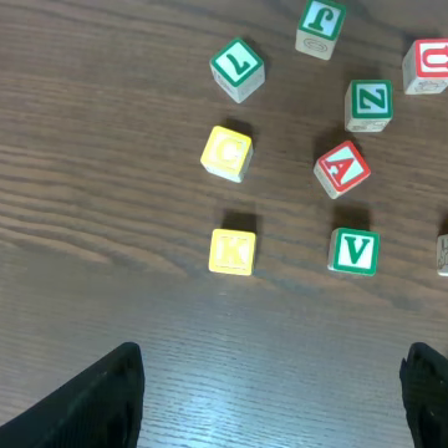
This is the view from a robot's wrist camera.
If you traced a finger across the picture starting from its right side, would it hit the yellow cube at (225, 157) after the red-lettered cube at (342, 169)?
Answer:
yes
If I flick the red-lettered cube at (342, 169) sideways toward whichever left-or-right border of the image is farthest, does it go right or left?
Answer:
left
